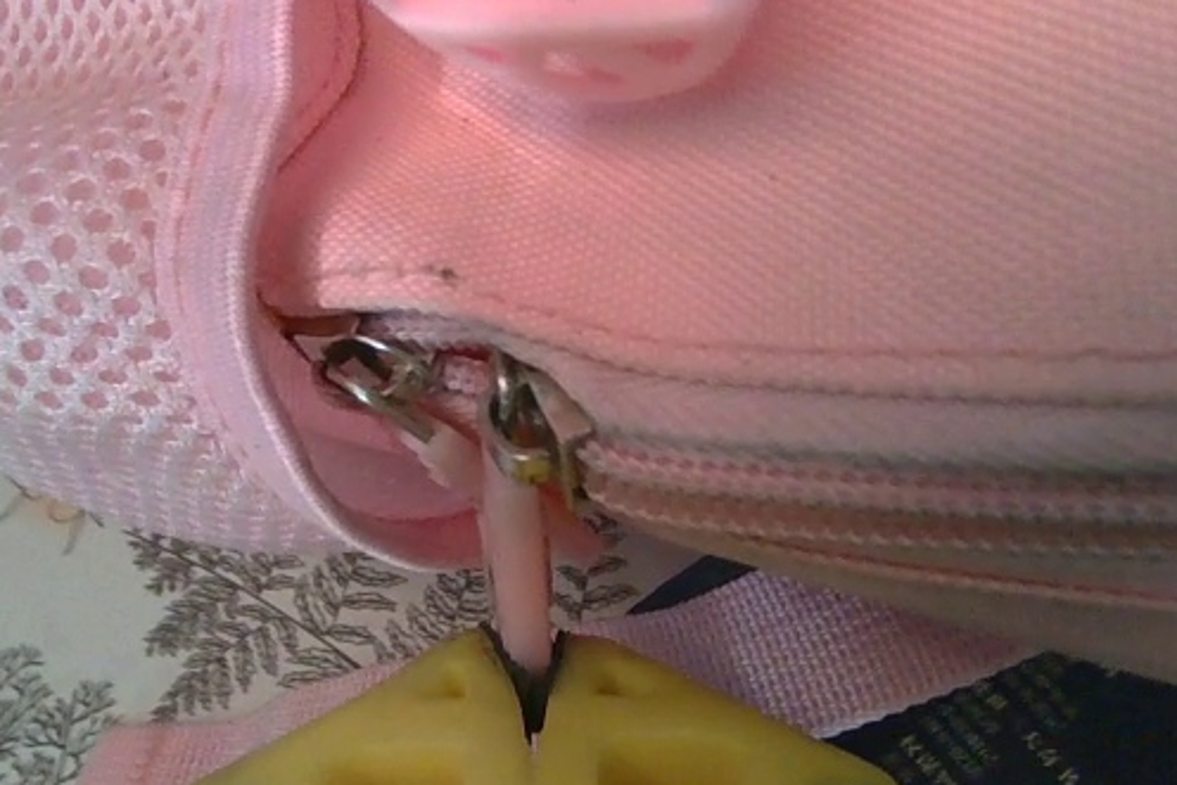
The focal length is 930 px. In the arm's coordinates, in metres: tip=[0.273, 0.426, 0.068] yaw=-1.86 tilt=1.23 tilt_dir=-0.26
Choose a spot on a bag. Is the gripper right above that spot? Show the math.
Bag: at (883, 311)
Where the gripper would land: (531, 688)
Error right in the picture ≈ 0.028 m
Error up in the picture ≈ 0.007 m
Picture right, in the arm's axes = (cos(yaw), sin(yaw)) = (cos(-1.86), sin(-1.86)) = (-0.285, -0.958)
Picture up, in the arm's axes = (-sin(yaw), cos(yaw)) = (0.958, -0.285)
Move = error right × picture right + error up × picture up = 0.028 × (-0.285, -0.958) + 0.007 × (0.958, -0.285) = (-0.001, -0.029) m
Target = tip + move = (0.273, 0.426) + (-0.001, -0.029) = (0.272, 0.397) m
Distance to move = √((-0.001)² + (-0.029)²) = 0.029 m
Lined up (within 0.02 m)? 0.029 ≥ 0.02, so no
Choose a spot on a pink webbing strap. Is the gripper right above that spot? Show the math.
Pink webbing strap: at (826, 662)
Where the gripper would land: (531, 688)
Error right in the picture ≈ 0.037 m
Error up in the picture ≈ 0.013 m
Picture right, in the arm's axes = (cos(yaw), sin(yaw)) = (cos(-1.86), sin(-1.86)) = (-0.285, -0.958)
Picture up, in the arm's axes = (-sin(yaw), cos(yaw)) = (0.958, -0.285)
Move = error right × picture right + error up × picture up = 0.037 × (-0.285, -0.958) + 0.013 × (0.958, -0.285) = (0.002, -0.039) m
Target = tip + move = (0.273, 0.426) + (0.002, -0.039) = (0.275, 0.387) m
Distance to move = √(0.002² + (-0.039)²) = 0.039 m
Lined up (within 0.02 m)? 0.039 ≥ 0.02, so no
